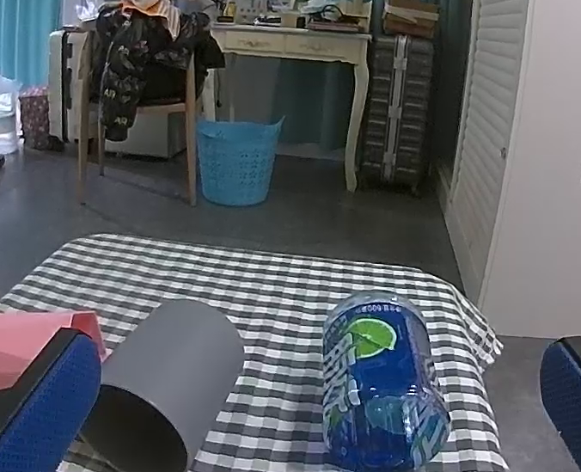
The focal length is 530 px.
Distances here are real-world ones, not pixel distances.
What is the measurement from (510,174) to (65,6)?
109.63 inches

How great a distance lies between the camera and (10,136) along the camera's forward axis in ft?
8.343

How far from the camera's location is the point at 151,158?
8.480ft

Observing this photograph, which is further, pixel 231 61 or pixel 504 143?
pixel 231 61

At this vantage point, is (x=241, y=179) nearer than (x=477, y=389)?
No

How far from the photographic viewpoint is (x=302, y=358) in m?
0.385

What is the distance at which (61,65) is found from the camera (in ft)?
8.198

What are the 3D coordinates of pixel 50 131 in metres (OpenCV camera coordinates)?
(-1.329, -0.547, 2.667)

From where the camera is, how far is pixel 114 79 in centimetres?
165.2

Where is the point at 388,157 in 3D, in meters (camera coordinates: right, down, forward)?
(0.441, -0.351, 2.353)

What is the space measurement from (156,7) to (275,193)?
944mm

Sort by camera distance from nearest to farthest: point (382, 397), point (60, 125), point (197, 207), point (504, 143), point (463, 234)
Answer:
point (382, 397) < point (504, 143) < point (463, 234) < point (197, 207) < point (60, 125)

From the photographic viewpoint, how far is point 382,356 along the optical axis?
286 millimetres

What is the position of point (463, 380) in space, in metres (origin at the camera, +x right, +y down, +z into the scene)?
(0.123, 0.106, 0.359)

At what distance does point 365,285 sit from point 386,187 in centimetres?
200.4

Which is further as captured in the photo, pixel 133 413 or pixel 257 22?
pixel 257 22

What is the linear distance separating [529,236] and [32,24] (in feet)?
10.354

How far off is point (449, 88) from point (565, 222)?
1297mm

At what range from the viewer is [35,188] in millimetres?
2103

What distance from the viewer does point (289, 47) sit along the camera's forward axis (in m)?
2.228

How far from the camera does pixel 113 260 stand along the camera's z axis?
50.2cm

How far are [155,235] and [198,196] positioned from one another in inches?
16.23

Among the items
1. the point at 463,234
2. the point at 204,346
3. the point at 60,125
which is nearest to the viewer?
the point at 204,346
